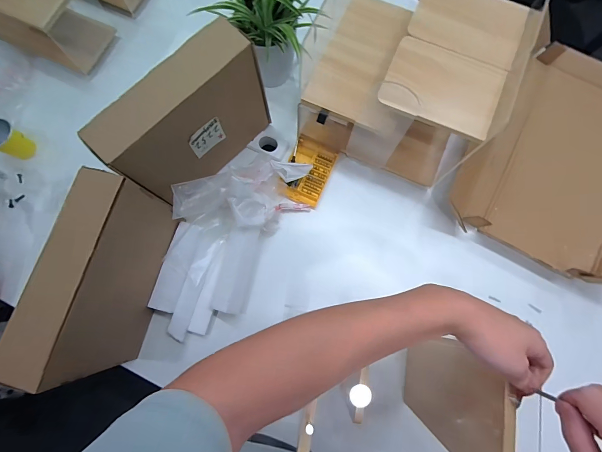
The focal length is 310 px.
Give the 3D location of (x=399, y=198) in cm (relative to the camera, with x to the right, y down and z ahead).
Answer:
(24.5, -6.8, 76.5)

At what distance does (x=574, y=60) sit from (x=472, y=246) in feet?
1.884

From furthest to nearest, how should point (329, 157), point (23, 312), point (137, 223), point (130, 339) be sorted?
1. point (329, 157)
2. point (130, 339)
3. point (137, 223)
4. point (23, 312)

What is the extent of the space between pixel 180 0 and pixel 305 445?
1.155m

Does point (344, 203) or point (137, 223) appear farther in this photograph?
point (344, 203)

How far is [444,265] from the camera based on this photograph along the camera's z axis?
28.85 inches

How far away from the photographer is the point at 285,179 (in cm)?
72.4

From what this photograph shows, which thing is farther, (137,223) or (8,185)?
(8,185)

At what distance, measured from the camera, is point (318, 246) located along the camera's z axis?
30.06 inches

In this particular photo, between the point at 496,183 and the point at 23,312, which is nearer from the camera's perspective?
the point at 23,312

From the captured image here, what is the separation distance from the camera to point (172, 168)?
66.3 centimetres

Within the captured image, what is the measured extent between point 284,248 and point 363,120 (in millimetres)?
341

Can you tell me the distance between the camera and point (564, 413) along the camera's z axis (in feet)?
0.904

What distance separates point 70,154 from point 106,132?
0.411 meters

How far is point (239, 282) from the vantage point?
707 mm

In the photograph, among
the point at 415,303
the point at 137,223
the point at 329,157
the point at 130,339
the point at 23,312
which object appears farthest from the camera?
the point at 329,157

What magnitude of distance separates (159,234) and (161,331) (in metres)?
0.229

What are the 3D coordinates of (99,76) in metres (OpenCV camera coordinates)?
(-0.556, -0.411, 0.852)

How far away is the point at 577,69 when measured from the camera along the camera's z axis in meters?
0.812

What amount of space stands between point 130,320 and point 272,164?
0.462m

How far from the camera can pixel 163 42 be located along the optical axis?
942 mm

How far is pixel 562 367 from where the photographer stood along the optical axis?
676mm

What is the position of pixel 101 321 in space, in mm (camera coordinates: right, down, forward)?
(-350, 168, 542)
